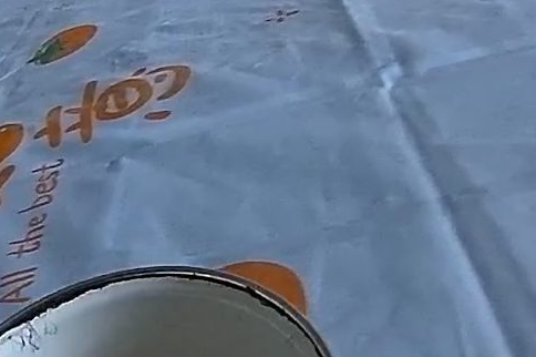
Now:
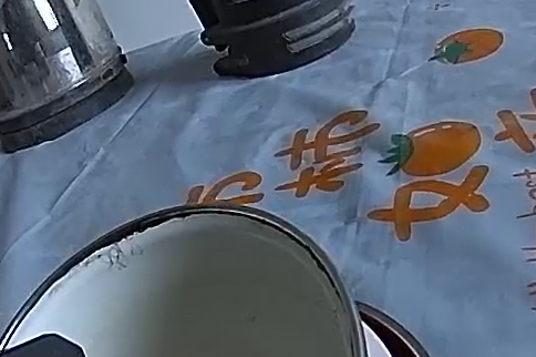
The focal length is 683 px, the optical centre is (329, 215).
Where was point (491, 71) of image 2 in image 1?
[69, 67]
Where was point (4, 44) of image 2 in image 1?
out of view
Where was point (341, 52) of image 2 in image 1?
out of view
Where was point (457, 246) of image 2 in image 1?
out of view
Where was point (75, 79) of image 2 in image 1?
out of view
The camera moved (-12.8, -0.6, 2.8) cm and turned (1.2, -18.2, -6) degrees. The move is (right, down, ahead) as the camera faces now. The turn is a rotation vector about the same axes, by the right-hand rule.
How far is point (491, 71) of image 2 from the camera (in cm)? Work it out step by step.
In image 1: (69, 67)
Lens distortion: too large to triangulate
Depth ≈ 43.0 cm
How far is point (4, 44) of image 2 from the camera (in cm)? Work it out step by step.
In image 1: out of view, so can't triangulate
Depth ≈ 59.7 cm
